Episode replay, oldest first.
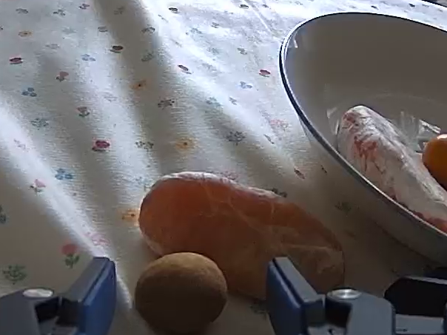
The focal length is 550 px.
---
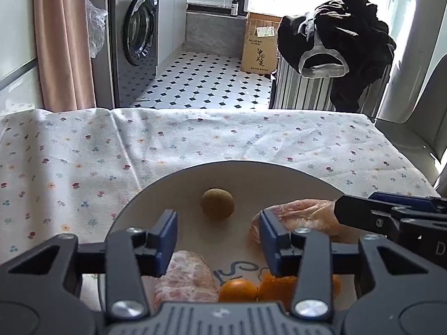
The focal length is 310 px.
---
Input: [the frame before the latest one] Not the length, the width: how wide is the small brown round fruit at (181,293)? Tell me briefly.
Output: Close to 27 millimeters.
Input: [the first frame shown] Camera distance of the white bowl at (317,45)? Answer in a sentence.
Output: I'd estimate 271 millimeters.
